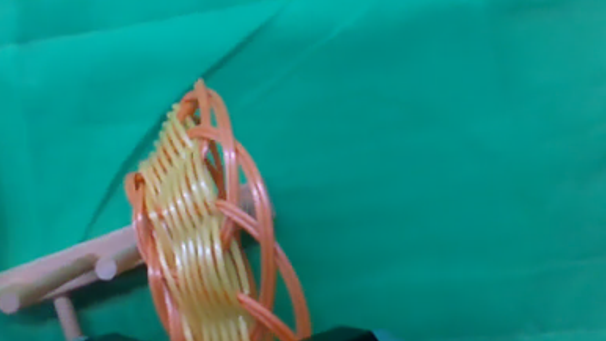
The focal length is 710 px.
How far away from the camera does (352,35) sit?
35.7 centimetres

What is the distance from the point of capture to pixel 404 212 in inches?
14.24

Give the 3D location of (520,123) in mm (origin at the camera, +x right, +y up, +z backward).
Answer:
(104, 23, -353)

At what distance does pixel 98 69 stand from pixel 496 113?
20.6 cm

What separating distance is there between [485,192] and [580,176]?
0.04 m

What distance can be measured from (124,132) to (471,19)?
0.19m

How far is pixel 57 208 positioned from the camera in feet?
1.24

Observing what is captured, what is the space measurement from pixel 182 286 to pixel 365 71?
18.4cm

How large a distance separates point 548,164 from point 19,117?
0.900ft

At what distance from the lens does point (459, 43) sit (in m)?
0.35

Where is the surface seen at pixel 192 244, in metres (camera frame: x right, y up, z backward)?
(-0.033, -0.022, -0.209)

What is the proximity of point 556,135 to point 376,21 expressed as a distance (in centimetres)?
10.2

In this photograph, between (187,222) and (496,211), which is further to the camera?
(496,211)

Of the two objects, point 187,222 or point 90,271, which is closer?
point 187,222

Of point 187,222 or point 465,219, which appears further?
point 465,219

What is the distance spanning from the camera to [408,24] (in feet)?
1.16

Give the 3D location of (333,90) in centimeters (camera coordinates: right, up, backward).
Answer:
(1.5, 4.1, -36.0)

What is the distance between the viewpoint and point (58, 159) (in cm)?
37.6

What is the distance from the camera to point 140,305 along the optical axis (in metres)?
0.38

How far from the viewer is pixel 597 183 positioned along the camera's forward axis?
0.35 metres

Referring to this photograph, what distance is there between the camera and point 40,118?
0.38 m
